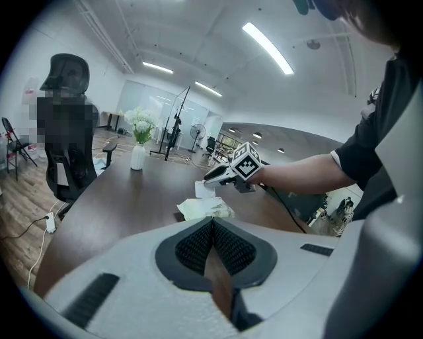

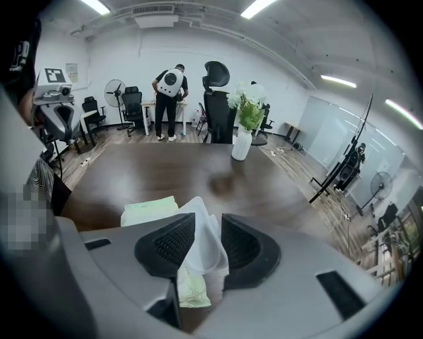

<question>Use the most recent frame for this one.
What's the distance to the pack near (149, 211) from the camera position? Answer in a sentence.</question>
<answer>The distance between the lens and the pack near (149, 211) is 15 cm.</answer>
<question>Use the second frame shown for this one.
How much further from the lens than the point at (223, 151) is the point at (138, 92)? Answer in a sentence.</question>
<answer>How much farther the point at (138, 92) is than the point at (223, 151) from the camera: 140 cm.</answer>
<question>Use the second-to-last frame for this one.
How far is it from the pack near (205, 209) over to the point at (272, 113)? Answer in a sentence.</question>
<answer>A string stretched from the pack near (205, 209) to the point at (272, 113) would measure 391 cm.</answer>
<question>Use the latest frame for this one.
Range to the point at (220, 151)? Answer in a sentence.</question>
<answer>The distance between the lens and the point at (220, 151) is 45 cm.</answer>
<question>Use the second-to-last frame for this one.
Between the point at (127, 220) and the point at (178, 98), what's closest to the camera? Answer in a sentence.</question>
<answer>Between the point at (127, 220) and the point at (178, 98), the one more in the foreground is the point at (127, 220).</answer>
